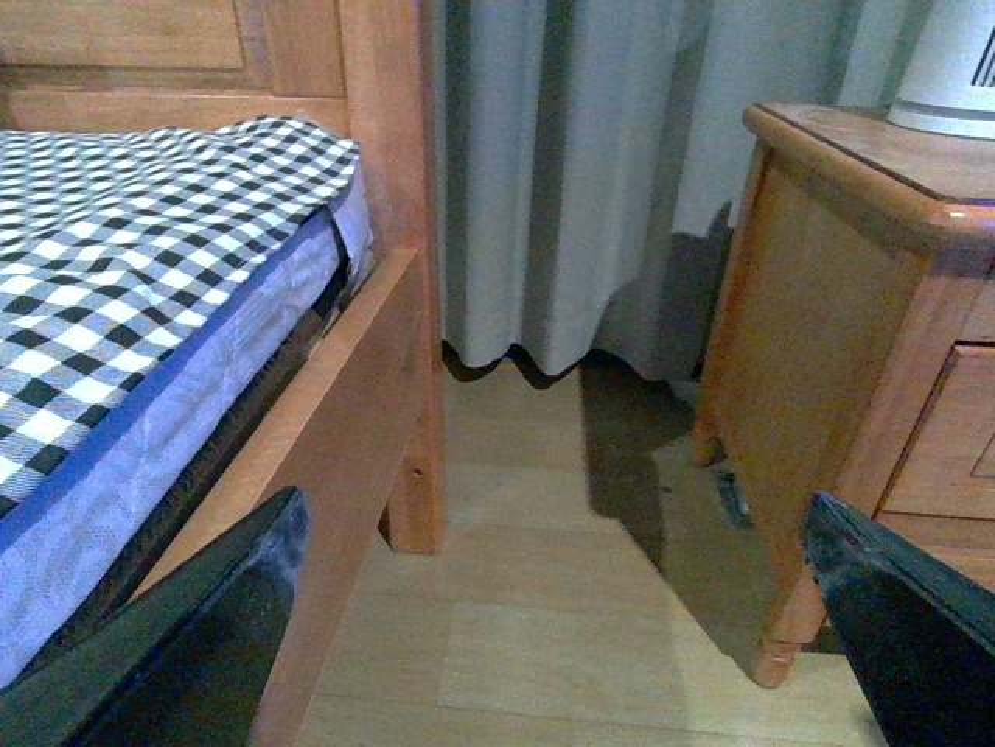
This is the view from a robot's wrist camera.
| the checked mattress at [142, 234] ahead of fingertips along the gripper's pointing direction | 199 millimeters |
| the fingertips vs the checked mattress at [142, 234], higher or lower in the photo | Lower |
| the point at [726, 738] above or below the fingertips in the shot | Below |
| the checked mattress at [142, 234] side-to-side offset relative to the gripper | Left: 170 millimeters |
